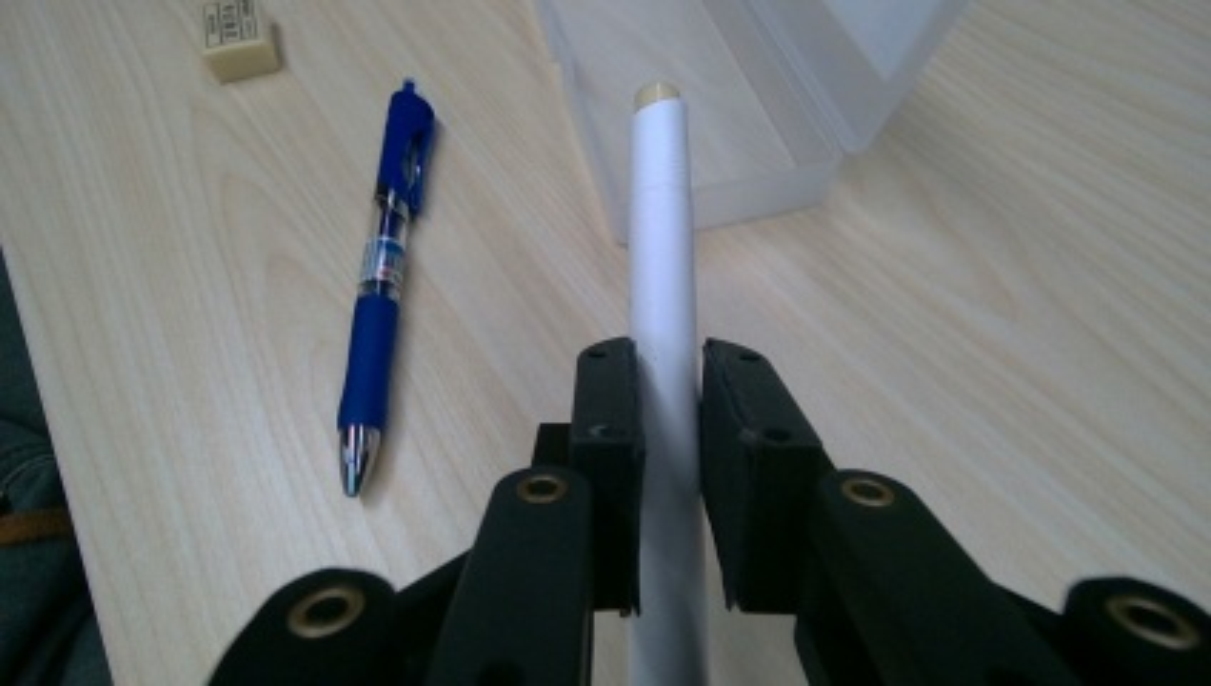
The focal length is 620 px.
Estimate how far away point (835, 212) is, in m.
0.198
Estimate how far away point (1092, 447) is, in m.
0.159
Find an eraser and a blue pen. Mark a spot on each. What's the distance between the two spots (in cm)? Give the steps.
Eraser: at (241, 50), depth ≈ 22.4 cm
Blue pen: at (409, 112), depth ≈ 20.9 cm
Gap across the image ≈ 7.3 cm
Depth gap = 22.4 - 20.9 = 1.5 cm
Straight-line distance = √(gap across the image² + depth gap²) = √(7.3² + 1.5²) = 7.5 cm
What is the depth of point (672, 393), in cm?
8.7
